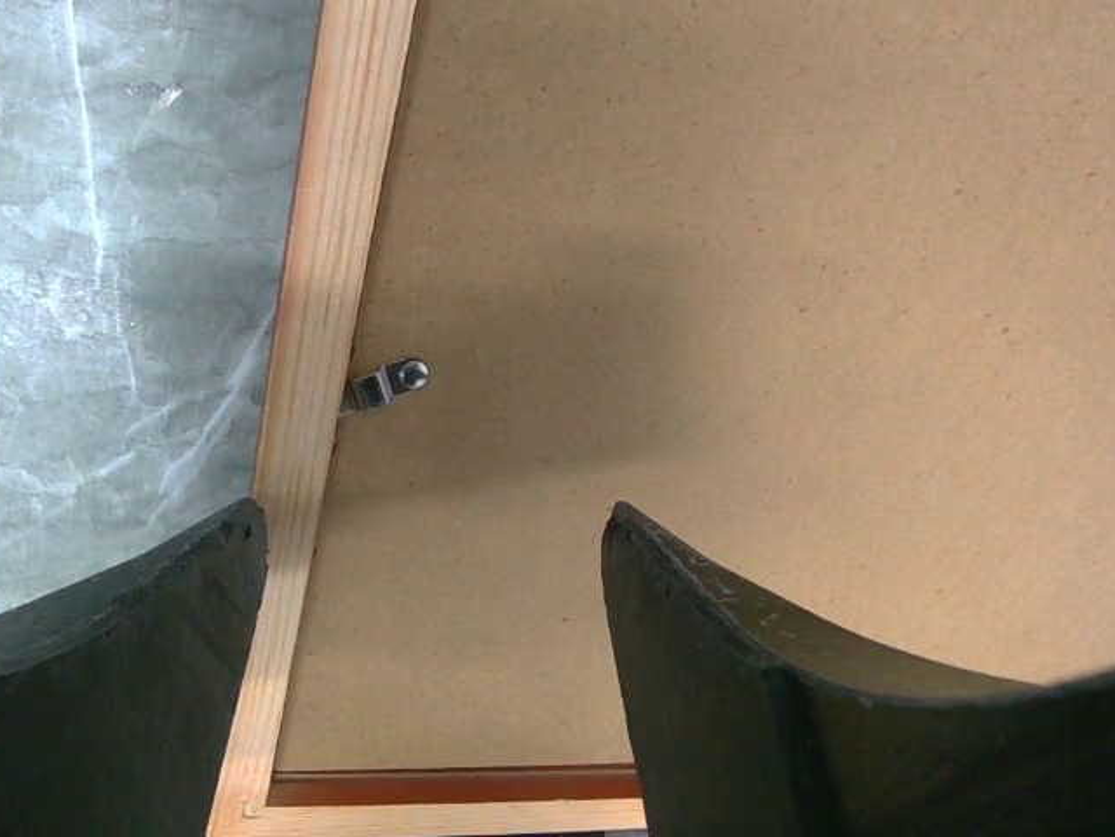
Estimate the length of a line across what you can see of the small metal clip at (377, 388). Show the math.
Actual span ~ 2.0 cm
Edges: (342, 405), (426, 366)
Apparent span = sqrt((426 - 342)**2 + (405 - 366)**2) = 93 px
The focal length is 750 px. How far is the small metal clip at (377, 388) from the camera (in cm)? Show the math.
Distance = focal length * actual span / apparent span = 750 * 2.0 / 93 = 16.1 cm
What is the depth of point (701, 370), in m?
0.175
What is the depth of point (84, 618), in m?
0.085
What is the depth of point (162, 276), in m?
0.146
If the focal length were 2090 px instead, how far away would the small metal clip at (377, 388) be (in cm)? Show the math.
Distance = focal length * actual span / apparent span = 2090 * 2.0 / 93 = 44.9 cm
